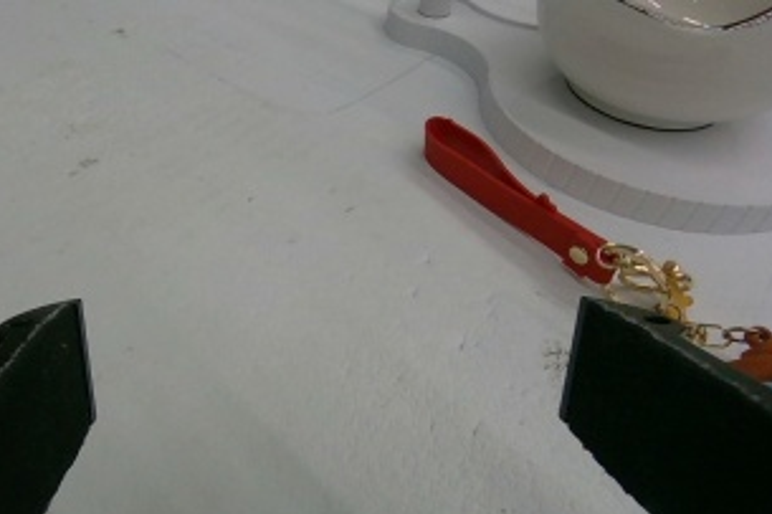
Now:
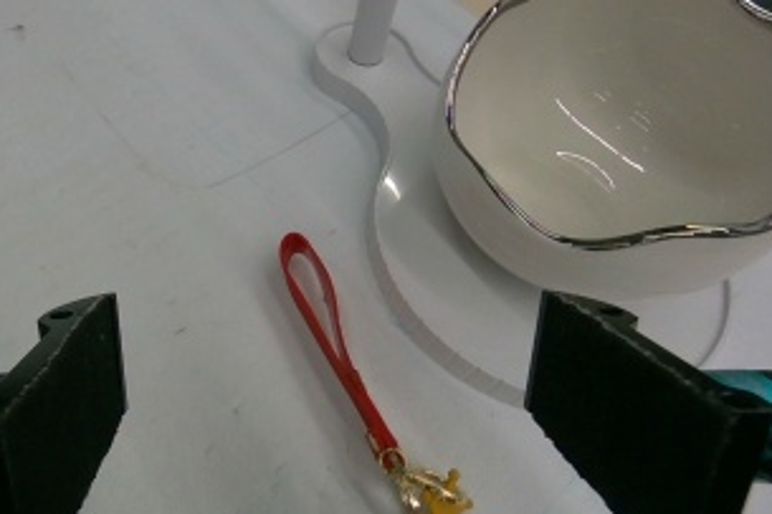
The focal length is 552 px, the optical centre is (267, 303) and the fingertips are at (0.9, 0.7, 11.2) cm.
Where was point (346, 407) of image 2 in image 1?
[530, 246]
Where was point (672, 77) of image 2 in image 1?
out of view
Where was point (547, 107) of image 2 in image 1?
out of view
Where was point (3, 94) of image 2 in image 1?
[121, 72]
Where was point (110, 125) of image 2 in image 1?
[225, 82]
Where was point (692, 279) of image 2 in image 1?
out of view
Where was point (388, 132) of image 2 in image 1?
[481, 54]
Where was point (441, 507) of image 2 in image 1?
[675, 286]
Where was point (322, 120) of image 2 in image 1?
[411, 62]
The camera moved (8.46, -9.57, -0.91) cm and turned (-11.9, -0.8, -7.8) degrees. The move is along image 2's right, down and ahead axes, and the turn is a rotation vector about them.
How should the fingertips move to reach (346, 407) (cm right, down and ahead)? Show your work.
Match in image 1: (530, 246)
Lens distortion: small
With the camera's turn undone = (530, 246) rotated by (11.9, 0.8, 7.8) degrees = (563, 165)
Parallax in y = 165 - 407 = -242 px
Pixels from centre = 165 - 303 = -138 px
Depth = (focal length · move down - pixels from centre · move ahead) / parallax = (552 · (-9.57) - (-138) · (-0.91)) / (-242) = (-5282.64 - 125.58) / (-242) = -5408.22 / (-242) = 22.3 cm
Right of the camera = (x - centre x) · depth / focal length = (346 - 267) · 22.3 / 552 = 3.2 cm
Down from the camera = (y - centre y) · depth / focal length = (407 - 303) · 22.3 / 552 = 4.2 cm
Offset = (right, down, depth) - fingertips = (3.2, 4.2, 22.3) - (0.9, 0.7, 11.2) = (2.3, 3.5, 11.1) cm
Is that point where the fingertips would close? no
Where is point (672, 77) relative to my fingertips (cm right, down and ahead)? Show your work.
Match in image 1: out of view, so can't triangulate
Depth ≈ 22.7 cm
Right of the camera ≈ 16.8 cm
Down from the camera ≈ -9.4 cm
Offset = (right, down, depth) - fingertips = (16.8, -9.4, 22.7) - (0.9, 0.7, 11.2) = (15.9, -10.1, 11.5) cm
Is that point where the fingertips would close? no
